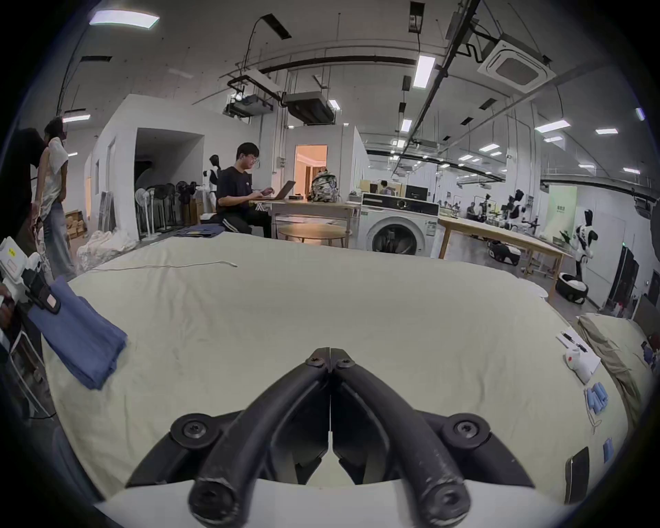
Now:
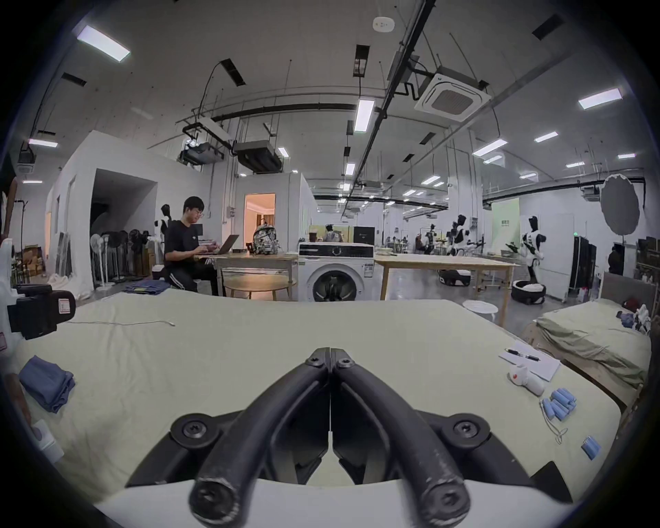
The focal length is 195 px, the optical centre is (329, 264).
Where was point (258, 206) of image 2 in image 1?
[308, 158]
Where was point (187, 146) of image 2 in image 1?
[233, 100]
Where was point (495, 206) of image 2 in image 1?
[552, 188]
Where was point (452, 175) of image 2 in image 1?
[512, 147]
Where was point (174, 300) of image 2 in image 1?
[230, 243]
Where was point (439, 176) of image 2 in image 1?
[498, 145]
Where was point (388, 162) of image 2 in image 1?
[446, 123]
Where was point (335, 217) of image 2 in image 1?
[386, 174]
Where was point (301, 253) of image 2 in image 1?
[365, 202]
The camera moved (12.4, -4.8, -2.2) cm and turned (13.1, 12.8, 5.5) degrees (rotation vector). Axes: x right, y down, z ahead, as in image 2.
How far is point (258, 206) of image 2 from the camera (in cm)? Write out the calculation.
Match in image 1: (308, 158)
Lens distortion: too large to triangulate
Depth ~ 692.8 cm
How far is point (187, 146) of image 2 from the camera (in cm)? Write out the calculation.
Match in image 1: (233, 100)
Lens distortion: too large to triangulate
Depth ~ 409.9 cm
